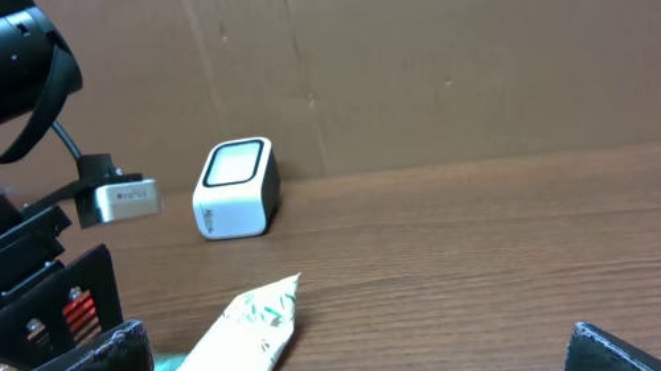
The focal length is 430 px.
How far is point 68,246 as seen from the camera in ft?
2.040

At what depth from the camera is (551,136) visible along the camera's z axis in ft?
1.843

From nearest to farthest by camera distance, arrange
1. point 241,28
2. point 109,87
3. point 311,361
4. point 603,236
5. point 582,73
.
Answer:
point 311,361 → point 603,236 → point 582,73 → point 241,28 → point 109,87

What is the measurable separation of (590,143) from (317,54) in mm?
386

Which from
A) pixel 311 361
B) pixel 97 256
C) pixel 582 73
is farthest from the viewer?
pixel 582 73

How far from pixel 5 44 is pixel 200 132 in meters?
0.445

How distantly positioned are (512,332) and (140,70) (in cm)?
60.5

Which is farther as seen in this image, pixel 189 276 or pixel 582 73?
pixel 582 73

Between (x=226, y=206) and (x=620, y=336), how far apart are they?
0.409m

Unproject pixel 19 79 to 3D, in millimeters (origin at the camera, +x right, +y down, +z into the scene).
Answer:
(-166, -56, 237)

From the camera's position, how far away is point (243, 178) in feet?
1.750

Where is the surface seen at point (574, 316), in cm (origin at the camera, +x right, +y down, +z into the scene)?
(18.6, 10.0, 31.3)

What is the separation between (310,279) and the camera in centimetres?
42.9

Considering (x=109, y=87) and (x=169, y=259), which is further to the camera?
(x=109, y=87)

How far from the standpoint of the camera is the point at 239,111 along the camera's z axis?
0.645 m

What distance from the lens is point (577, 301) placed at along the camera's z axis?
325mm

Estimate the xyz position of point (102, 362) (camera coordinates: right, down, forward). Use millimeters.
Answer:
(-42, 32, 80)

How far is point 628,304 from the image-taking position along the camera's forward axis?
1.018 feet

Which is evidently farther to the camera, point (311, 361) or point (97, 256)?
point (311, 361)

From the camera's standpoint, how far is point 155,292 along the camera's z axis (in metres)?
0.467

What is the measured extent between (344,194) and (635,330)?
14.43 inches

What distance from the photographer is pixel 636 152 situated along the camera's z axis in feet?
1.699

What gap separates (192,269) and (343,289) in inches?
7.49
